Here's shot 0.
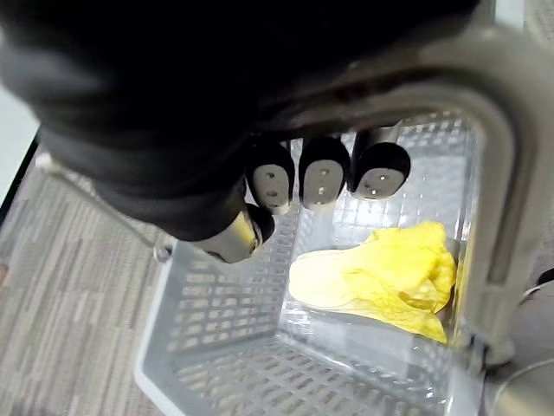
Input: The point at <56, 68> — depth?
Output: Approximately 4.1 cm.
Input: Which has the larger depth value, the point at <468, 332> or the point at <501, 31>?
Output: I'd go with the point at <468, 332>.
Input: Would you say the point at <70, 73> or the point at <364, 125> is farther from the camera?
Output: It's the point at <364, 125>.
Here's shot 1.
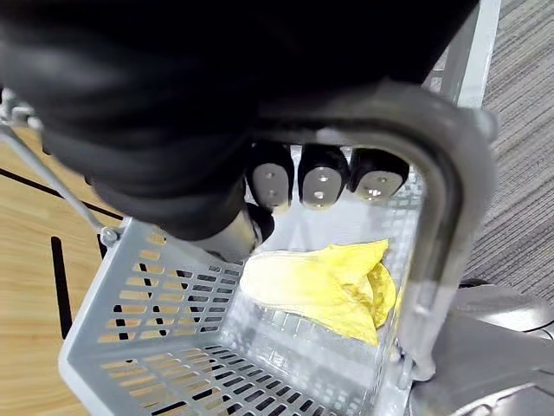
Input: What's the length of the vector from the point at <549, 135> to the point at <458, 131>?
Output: approx 73.1 cm
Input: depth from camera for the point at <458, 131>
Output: It's roughly 5.0 cm from the lens.
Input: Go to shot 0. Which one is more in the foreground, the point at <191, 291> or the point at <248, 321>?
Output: Should be the point at <191, 291>.
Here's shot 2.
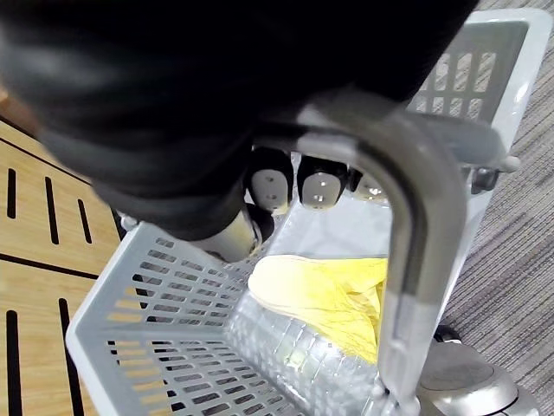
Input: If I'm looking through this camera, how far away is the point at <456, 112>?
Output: 22.4 cm or so.
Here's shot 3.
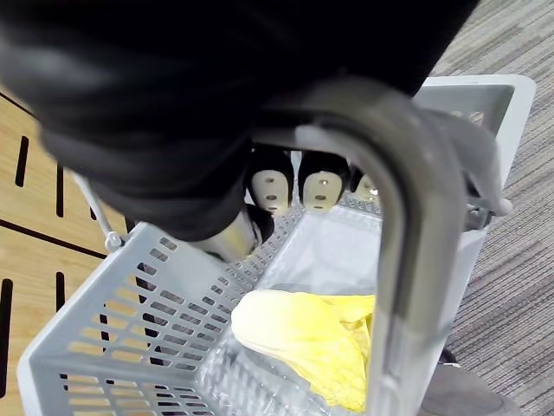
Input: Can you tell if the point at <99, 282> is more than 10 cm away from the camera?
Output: yes
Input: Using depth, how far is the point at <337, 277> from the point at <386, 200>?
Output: About 31.1 cm.
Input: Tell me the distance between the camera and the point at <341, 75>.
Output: 5.7 cm from the camera.
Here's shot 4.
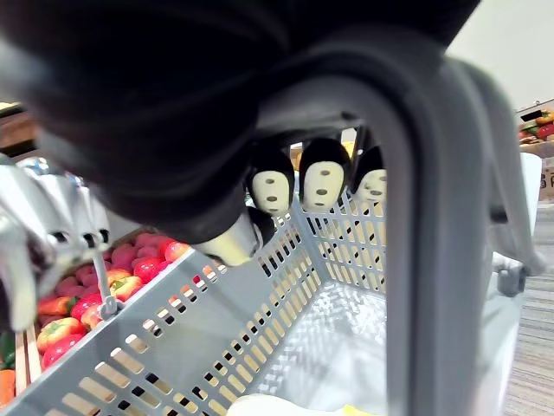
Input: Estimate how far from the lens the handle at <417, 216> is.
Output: That's 5.5 cm.
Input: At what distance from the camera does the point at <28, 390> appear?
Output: Somewhere near 17.2 cm.
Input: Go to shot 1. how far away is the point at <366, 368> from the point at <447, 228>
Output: Straight line: 28.5 cm.
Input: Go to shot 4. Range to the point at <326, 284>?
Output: About 36.5 cm from the camera.
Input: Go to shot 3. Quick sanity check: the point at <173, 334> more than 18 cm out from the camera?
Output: yes
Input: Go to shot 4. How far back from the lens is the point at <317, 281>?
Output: 36.1 cm from the camera.
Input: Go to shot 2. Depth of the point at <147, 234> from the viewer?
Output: Depth: 26.4 cm.
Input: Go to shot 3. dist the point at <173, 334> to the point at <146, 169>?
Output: Straight line: 30.7 cm.
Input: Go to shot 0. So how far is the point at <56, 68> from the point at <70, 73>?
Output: It's about 0.2 cm.
